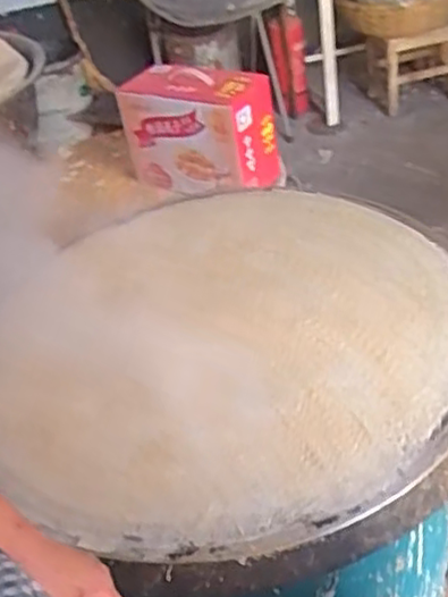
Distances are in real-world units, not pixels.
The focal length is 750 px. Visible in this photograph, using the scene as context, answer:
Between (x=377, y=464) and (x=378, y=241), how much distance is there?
1.210ft

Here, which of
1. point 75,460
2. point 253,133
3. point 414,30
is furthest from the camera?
point 414,30

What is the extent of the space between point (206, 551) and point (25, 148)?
3.561 feet

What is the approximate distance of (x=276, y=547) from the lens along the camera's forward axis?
64.2cm

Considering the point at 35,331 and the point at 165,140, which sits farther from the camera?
the point at 165,140

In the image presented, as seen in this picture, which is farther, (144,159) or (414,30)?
(414,30)

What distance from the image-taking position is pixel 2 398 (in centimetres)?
83.7

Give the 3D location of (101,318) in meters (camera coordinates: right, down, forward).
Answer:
(-0.144, 0.024, 0.891)

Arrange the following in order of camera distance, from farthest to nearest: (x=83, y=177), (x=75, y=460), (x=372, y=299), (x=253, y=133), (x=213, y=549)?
(x=83, y=177) > (x=253, y=133) > (x=372, y=299) > (x=75, y=460) > (x=213, y=549)

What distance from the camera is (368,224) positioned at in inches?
39.28

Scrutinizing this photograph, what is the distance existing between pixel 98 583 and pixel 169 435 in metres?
0.247

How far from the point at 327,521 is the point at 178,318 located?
0.314 metres

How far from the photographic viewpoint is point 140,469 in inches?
28.50

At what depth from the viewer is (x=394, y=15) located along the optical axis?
264.2cm

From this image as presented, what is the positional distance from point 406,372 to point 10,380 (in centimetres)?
43.9

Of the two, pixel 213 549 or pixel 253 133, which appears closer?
pixel 213 549

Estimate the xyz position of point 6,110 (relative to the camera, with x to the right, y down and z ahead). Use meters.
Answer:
(-0.431, -0.371, 1.531)

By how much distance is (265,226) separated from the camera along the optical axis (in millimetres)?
1031

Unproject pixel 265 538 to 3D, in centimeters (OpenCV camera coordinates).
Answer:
(3.7, 21.0, 64.5)

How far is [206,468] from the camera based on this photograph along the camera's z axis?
0.703 m

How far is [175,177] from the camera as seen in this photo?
1.534 metres

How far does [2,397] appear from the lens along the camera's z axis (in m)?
0.837

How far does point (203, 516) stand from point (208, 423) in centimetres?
10.8
